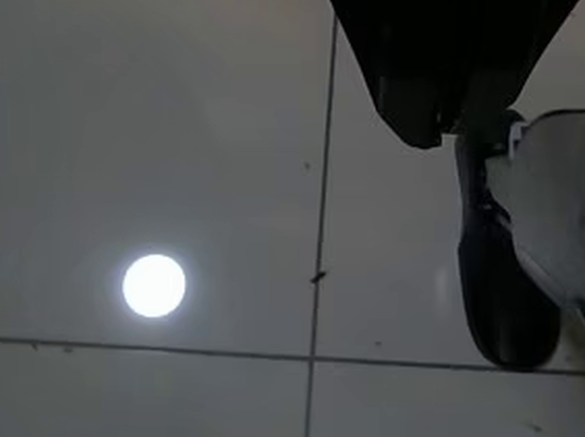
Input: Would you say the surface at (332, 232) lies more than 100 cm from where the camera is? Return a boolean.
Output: False
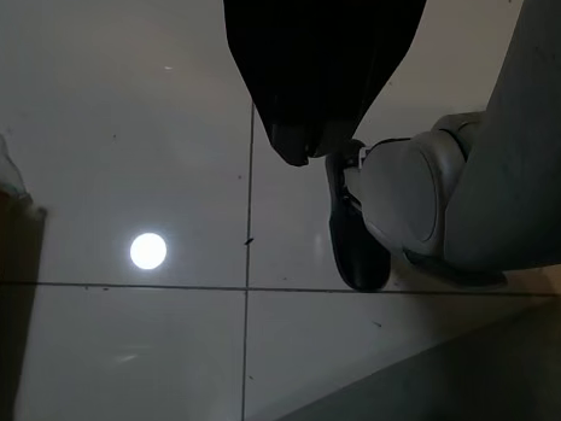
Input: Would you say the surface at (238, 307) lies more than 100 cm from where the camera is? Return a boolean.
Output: False
